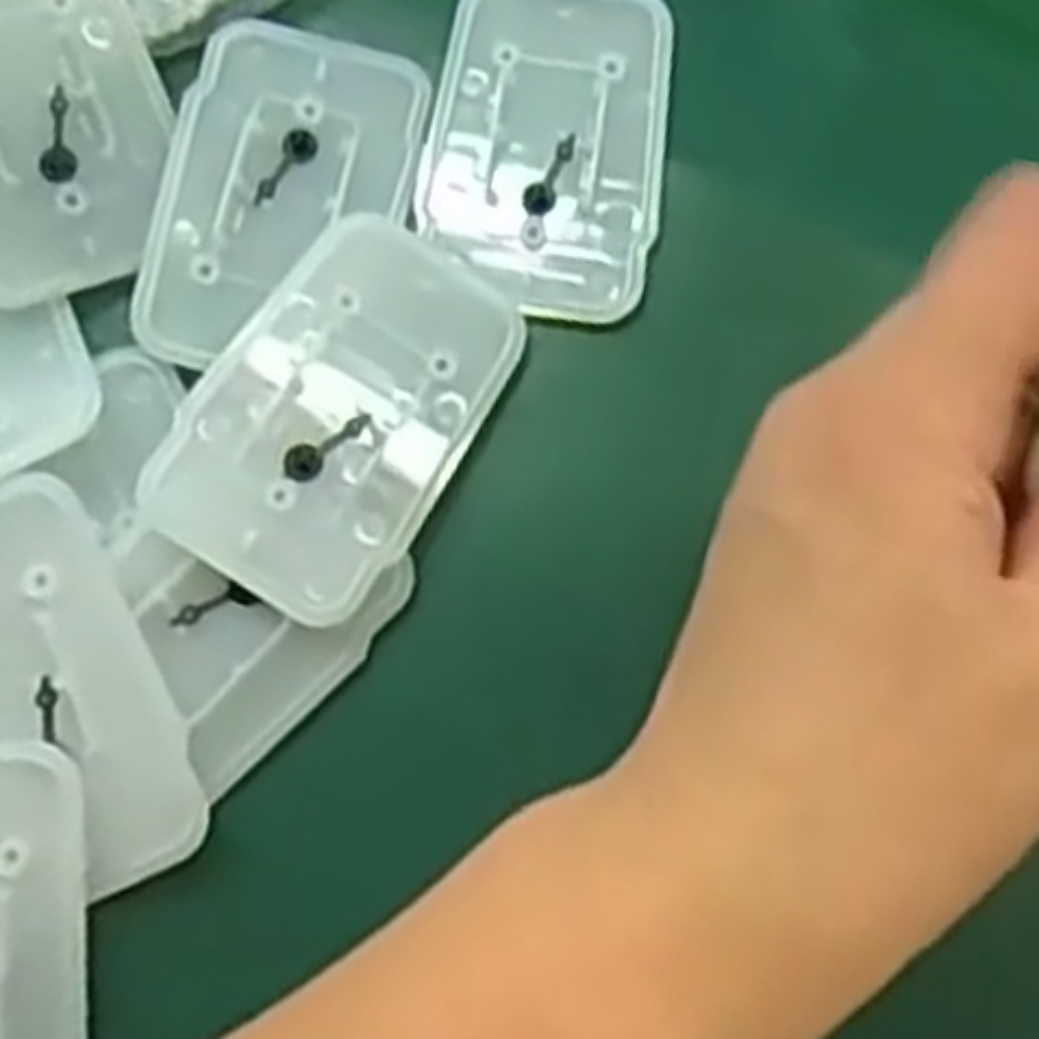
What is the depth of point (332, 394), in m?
0.294
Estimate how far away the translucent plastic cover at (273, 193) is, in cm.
31.2
